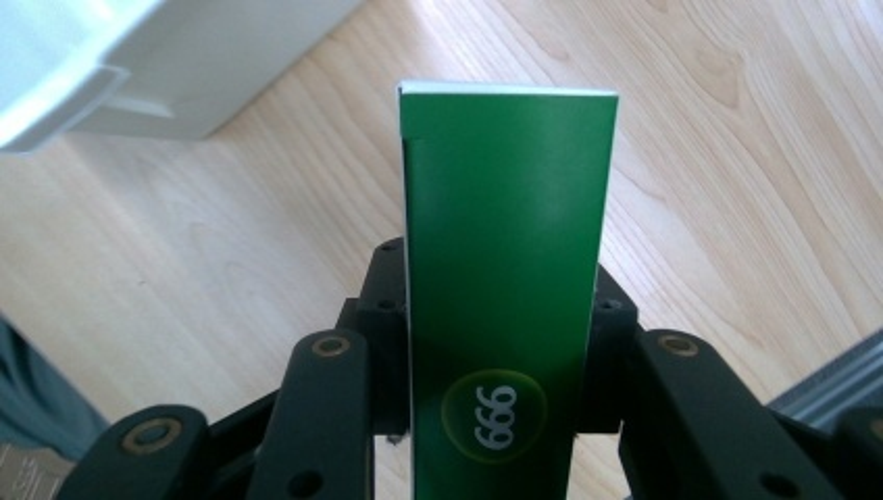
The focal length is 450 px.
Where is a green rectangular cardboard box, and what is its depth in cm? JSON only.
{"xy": [507, 146], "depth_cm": 6.4}
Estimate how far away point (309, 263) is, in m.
0.266
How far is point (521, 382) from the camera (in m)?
0.077
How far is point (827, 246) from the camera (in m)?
0.269
